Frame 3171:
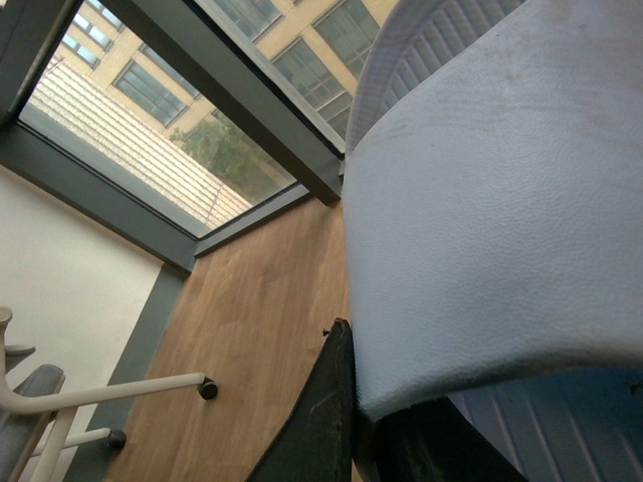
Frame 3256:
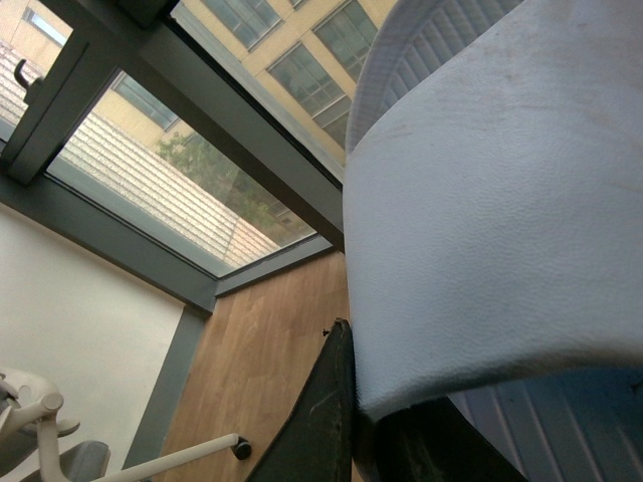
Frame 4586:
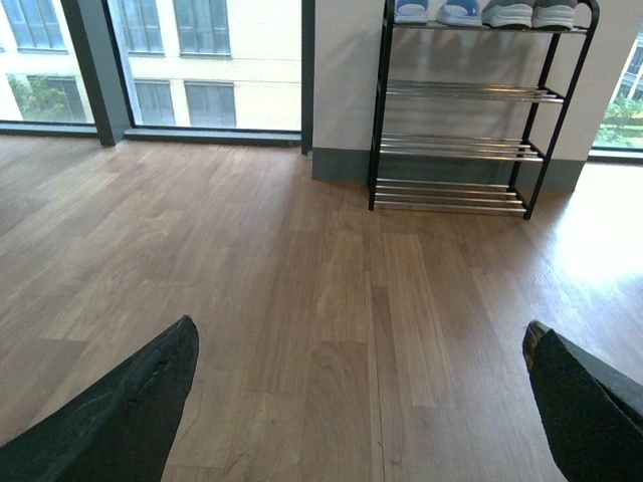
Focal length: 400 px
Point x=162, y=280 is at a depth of 92.1 cm.
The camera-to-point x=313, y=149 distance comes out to 136.5 cm.
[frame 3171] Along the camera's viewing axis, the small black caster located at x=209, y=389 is 113.8 cm out.
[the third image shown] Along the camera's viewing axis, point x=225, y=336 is 77.3 cm out.
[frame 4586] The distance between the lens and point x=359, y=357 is 73.0 cm.
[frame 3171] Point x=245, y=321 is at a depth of 124.4 cm.
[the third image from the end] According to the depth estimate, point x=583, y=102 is 6.8 cm from the camera.
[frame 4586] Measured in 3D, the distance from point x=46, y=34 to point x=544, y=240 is 201.5 cm.
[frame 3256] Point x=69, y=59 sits 88.0 cm from the camera.
